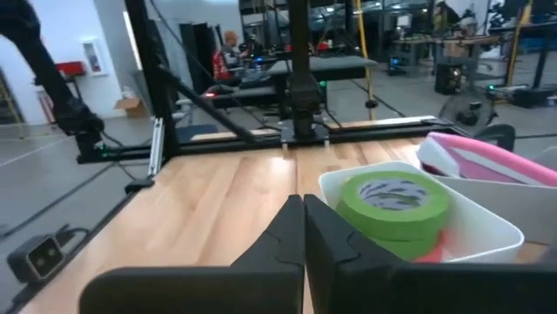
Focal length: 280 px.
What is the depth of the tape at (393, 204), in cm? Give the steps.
Physical span ≈ 11.2 cm
Edges: (340, 202), (447, 209)
Apparent span = √((447 - 340)² + (209 - 202)²) = 107 px
Distance from the camera = focal length · physical span / apparent span = 280 · 11.2 / 107 = 29.3 cm
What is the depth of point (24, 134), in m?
4.374
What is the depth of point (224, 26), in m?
4.271
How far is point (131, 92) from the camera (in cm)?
469.0
